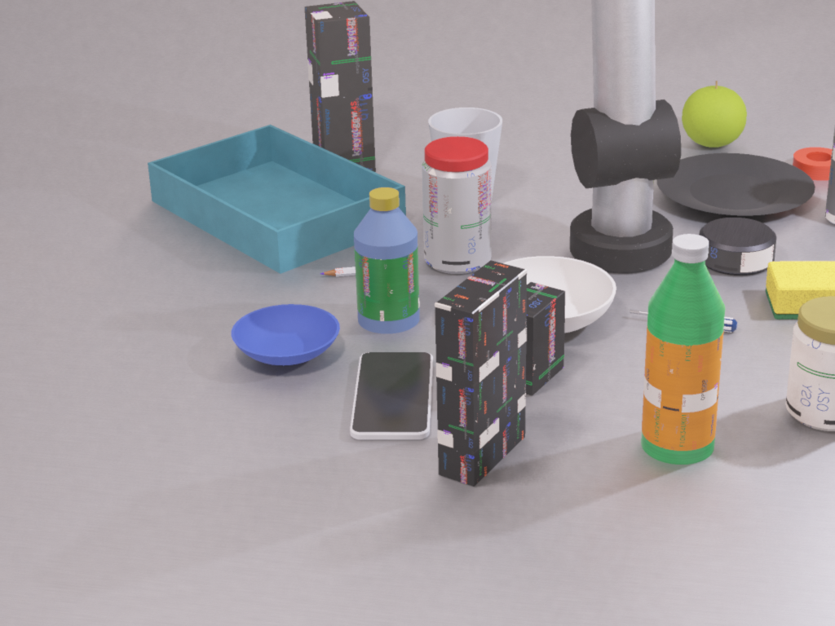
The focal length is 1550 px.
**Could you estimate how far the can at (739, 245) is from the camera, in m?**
roughly 1.70m

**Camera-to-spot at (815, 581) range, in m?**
roughly 1.24m

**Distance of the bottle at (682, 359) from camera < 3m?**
yes

